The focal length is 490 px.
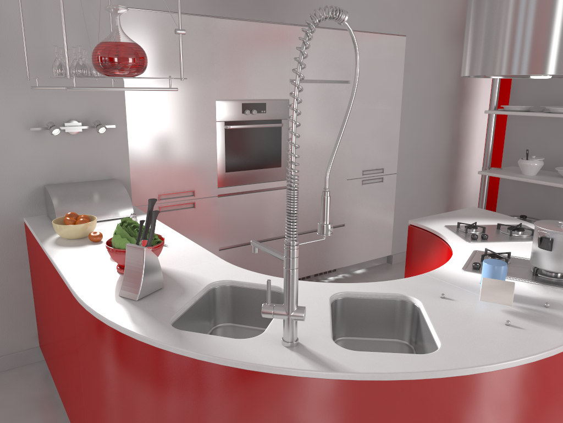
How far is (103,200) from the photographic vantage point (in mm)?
2688

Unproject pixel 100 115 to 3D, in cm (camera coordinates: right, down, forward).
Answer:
(-105, -56, 284)

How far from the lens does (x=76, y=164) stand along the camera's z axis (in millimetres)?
2818

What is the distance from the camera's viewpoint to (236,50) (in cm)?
324

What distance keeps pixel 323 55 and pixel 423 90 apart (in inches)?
47.0

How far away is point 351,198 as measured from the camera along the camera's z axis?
162 inches

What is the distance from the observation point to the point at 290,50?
137 inches

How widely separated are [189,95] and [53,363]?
1.74 m

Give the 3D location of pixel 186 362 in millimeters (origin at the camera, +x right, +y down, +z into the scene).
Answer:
(-270, 426, 1378)

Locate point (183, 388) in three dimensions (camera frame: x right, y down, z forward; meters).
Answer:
(-0.28, 0.51, 1.40)

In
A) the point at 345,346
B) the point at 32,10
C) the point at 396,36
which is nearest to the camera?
the point at 345,346

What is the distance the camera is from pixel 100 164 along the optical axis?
2896 mm

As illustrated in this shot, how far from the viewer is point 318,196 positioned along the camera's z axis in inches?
154

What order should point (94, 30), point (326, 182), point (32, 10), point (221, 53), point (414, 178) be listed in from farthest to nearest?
point (414, 178) > point (221, 53) > point (94, 30) > point (32, 10) > point (326, 182)

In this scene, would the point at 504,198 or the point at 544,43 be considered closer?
the point at 544,43

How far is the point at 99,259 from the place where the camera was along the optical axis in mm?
2080

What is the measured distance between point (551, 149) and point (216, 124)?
9.62 ft

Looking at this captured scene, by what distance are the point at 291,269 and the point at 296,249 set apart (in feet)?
0.19

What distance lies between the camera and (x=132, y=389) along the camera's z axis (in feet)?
5.01

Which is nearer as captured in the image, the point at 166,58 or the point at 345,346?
the point at 345,346

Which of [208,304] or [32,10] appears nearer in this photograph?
[208,304]

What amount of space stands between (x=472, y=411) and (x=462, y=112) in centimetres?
393

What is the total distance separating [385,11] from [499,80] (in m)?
1.17
